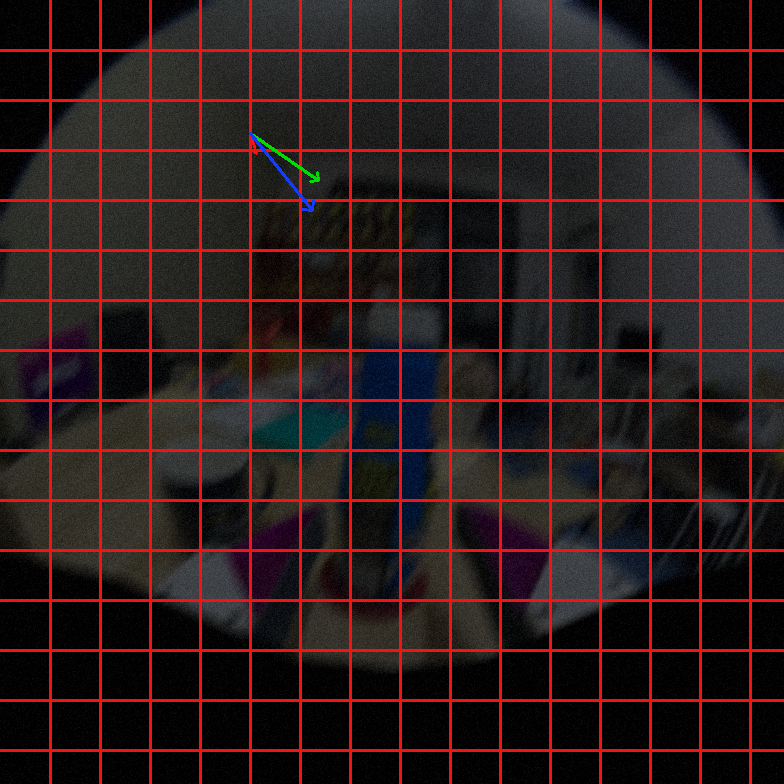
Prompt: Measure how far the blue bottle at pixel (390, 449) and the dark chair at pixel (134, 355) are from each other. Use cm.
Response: 165.1cm.

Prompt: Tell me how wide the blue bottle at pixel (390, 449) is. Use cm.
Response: 3.7cm.

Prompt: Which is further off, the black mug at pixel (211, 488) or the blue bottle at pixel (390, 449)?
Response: The black mug.

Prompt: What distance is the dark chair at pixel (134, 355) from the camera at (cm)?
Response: 110.9cm.

